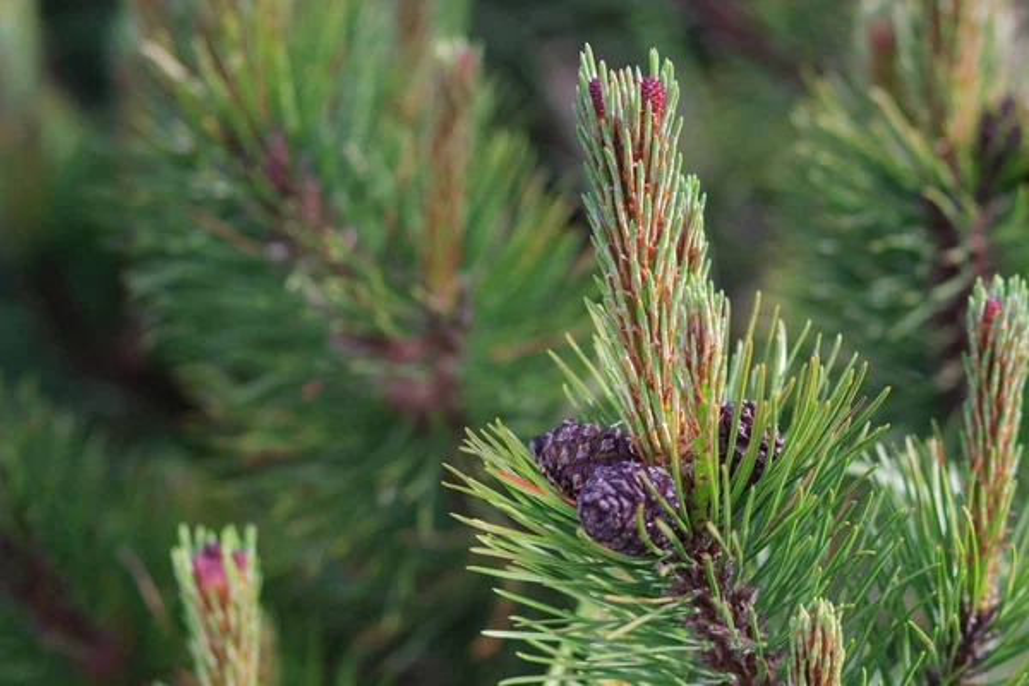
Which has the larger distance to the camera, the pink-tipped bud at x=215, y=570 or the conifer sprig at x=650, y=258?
pink-tipped bud

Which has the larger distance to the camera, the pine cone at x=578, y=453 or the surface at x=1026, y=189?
surface at x=1026, y=189

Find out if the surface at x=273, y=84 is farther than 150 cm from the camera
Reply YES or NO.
NO

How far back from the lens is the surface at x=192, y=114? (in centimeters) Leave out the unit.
67

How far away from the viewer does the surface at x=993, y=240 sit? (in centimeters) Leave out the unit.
66

